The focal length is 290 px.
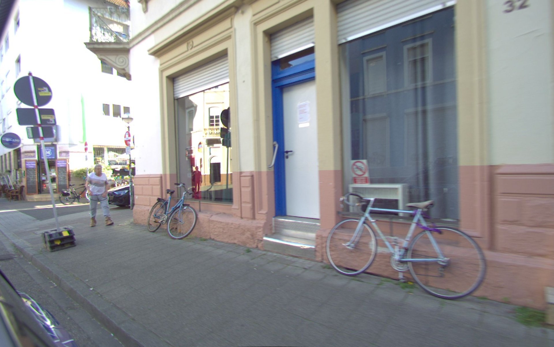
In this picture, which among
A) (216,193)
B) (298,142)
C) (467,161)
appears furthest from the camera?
(216,193)

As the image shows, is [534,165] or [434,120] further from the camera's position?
[434,120]

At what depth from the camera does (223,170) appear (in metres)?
6.90

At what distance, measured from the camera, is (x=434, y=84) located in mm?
3569

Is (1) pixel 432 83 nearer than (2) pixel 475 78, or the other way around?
(2) pixel 475 78

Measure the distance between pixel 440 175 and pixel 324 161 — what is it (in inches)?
60.2

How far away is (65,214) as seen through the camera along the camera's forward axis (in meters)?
11.0

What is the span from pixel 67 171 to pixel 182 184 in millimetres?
15860

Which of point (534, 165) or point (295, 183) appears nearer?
point (534, 165)

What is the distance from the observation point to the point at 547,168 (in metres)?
2.42

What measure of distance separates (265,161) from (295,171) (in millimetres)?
531

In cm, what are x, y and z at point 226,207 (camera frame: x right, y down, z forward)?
(-90, 65, 555)

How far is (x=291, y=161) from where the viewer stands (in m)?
4.74

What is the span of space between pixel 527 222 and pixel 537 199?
209 mm

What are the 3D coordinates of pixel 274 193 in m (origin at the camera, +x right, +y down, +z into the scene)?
(0.03, 0.33, 4.63)

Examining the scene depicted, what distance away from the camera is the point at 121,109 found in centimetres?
2372

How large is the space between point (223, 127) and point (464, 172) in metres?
6.85

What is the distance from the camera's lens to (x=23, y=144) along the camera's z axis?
59.3 feet

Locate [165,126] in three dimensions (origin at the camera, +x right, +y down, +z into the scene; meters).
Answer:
(-2.46, -1.02, 6.59)

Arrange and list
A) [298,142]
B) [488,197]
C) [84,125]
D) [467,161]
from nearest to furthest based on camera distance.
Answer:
[488,197] → [467,161] → [298,142] → [84,125]

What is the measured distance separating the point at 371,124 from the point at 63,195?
54.2 ft

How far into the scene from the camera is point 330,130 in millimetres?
3797

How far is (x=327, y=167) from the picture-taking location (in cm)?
385
